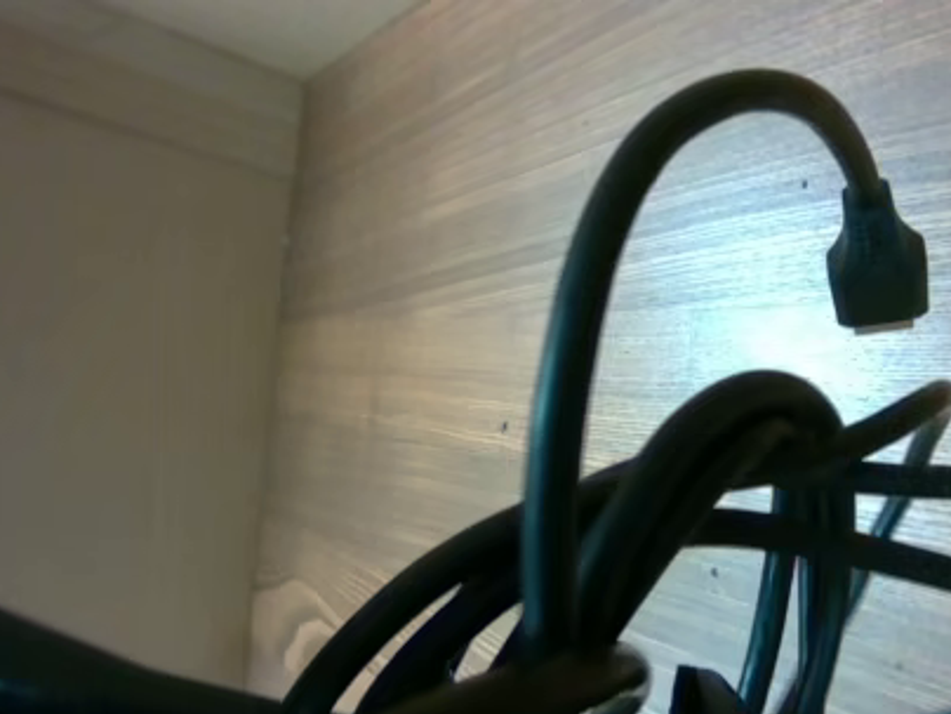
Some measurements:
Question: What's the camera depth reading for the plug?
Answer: 163 millimetres

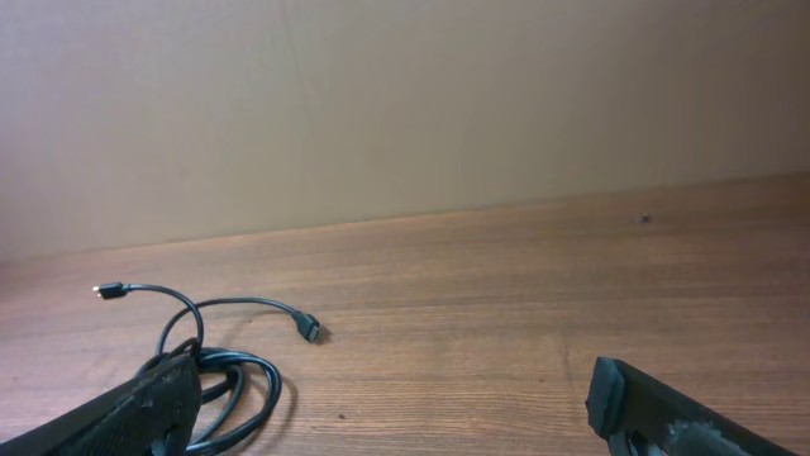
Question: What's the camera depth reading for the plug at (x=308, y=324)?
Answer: 412 millimetres

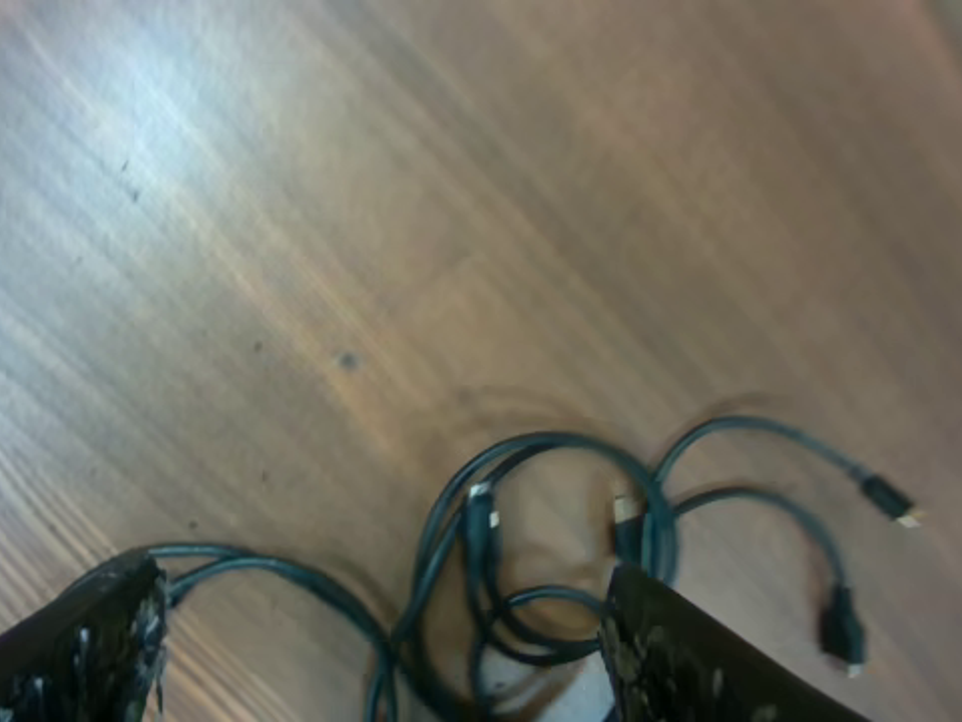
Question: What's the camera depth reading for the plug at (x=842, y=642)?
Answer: 378 millimetres

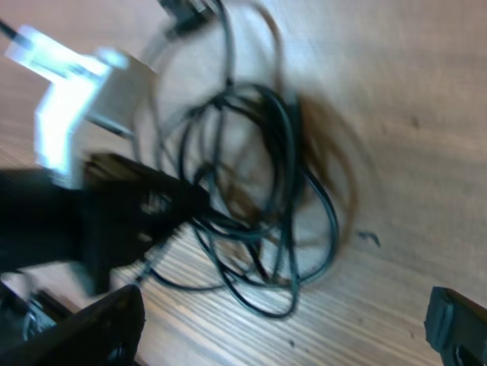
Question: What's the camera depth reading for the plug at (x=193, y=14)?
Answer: 275 millimetres

